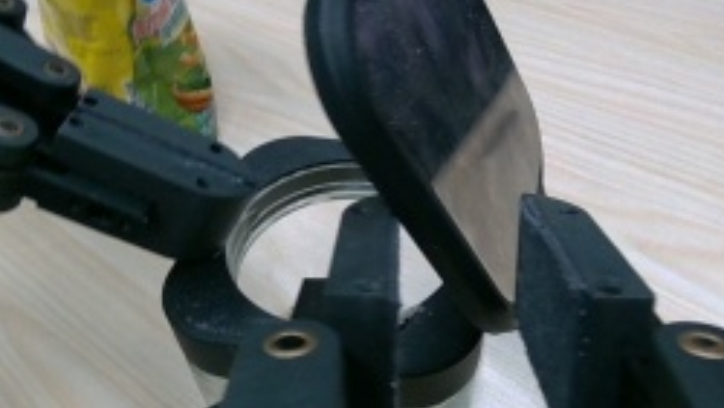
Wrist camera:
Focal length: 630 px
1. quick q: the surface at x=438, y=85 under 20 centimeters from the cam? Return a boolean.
True
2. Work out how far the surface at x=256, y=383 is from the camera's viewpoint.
6.4 centimeters
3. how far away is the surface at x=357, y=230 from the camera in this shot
9.3 centimeters
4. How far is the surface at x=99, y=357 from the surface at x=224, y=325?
12.7 centimeters
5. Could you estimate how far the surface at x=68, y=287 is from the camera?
25.8 centimeters
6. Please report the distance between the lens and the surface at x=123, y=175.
12.9 centimeters
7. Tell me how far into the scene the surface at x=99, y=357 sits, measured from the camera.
23.3 centimeters
